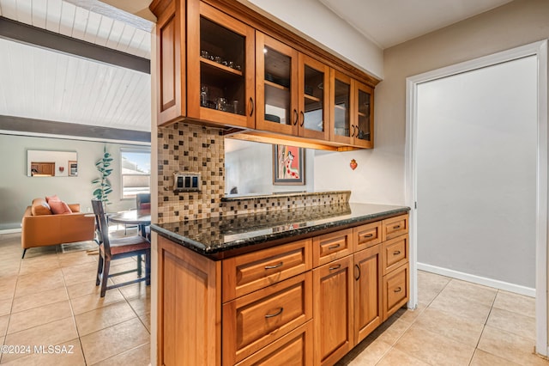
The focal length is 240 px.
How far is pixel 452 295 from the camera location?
2.55 m

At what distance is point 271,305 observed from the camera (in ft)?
3.63

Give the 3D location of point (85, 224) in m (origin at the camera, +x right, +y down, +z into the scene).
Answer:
(-3.35, 0.74, 4.30)

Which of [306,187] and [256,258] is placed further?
[306,187]

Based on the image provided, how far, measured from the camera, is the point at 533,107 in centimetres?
247

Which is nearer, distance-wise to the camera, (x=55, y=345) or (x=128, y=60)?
(x=55, y=345)

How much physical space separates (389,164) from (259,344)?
6.72 ft

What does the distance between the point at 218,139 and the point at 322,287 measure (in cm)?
113

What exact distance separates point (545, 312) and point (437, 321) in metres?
0.70

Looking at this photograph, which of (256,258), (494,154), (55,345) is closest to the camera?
(256,258)

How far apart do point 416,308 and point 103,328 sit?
277 cm

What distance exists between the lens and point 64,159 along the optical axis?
6.47 metres

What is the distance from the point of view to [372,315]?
5.83 ft

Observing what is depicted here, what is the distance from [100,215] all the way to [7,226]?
229 inches

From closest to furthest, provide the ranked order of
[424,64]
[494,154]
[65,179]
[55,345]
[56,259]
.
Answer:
[55,345]
[424,64]
[494,154]
[56,259]
[65,179]

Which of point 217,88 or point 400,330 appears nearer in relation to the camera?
point 217,88

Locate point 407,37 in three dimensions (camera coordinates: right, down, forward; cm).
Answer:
(124, -136, 228)

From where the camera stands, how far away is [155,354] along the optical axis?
1439 millimetres

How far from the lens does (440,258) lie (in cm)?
310

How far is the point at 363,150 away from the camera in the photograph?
2.63 meters

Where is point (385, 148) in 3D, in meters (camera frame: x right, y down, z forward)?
(1.13, -0.35, 2.47)

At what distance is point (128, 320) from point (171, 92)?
79.6 inches

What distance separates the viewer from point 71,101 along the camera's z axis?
4.24 meters
